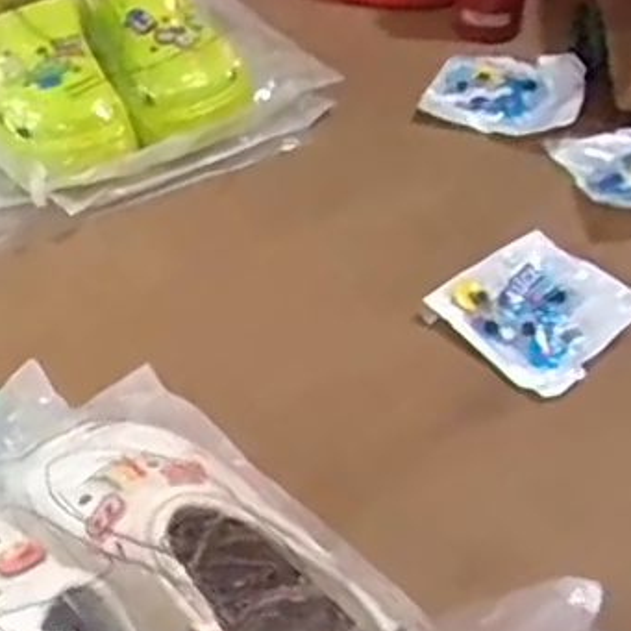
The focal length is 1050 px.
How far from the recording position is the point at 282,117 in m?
0.875

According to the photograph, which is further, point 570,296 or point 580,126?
point 580,126

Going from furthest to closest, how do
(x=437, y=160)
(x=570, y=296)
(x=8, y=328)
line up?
(x=8, y=328) > (x=437, y=160) > (x=570, y=296)

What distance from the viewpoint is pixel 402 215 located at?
0.789 metres

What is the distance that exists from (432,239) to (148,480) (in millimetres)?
323

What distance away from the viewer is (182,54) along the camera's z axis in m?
0.812

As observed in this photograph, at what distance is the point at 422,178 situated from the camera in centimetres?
80.0

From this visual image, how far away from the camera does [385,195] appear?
79.3 centimetres

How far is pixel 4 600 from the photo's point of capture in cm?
48.1

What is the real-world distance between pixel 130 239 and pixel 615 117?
406 millimetres

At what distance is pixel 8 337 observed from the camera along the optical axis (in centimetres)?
90.8

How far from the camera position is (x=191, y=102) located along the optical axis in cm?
80.5

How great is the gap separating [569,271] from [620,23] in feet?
1.119

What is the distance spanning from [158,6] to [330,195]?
222 mm

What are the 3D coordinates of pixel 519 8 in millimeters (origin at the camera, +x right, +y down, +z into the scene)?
(179, -271, 937)

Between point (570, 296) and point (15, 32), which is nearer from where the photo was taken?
point (570, 296)

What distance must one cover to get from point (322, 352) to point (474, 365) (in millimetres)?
133

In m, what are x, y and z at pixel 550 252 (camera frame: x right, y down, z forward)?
(0.167, -0.045, 0.763)

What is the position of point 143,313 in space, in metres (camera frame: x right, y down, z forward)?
(-0.145, -0.002, 0.874)

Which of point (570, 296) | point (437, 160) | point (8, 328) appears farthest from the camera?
point (8, 328)

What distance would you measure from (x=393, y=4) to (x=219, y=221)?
1.060 ft

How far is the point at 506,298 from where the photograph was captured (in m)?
0.735
